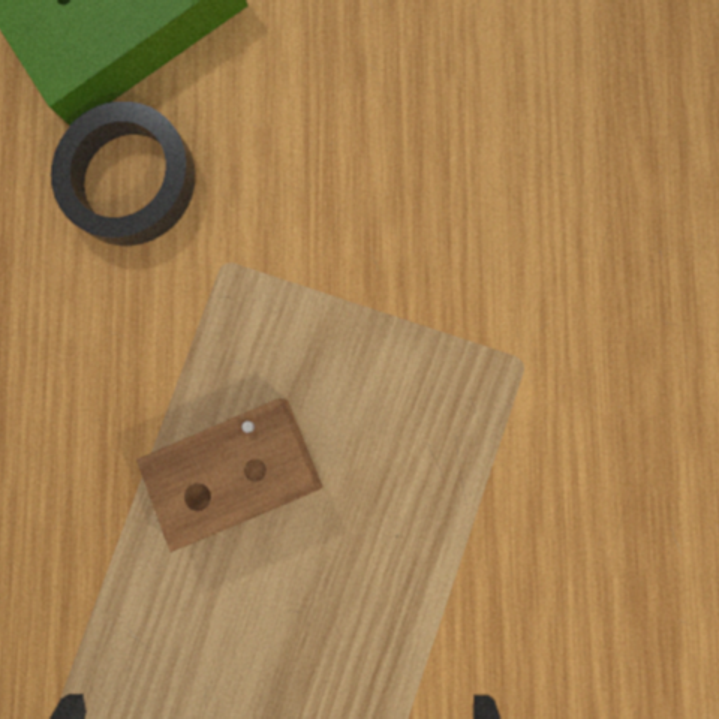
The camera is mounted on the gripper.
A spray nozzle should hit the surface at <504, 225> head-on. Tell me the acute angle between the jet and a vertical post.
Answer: around 0°
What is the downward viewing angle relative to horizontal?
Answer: around 83°
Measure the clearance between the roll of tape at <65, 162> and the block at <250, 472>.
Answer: around 0.16 m
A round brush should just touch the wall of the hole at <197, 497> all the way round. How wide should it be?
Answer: around 0.02 m
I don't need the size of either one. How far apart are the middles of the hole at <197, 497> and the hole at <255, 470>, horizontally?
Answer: around 0.04 m
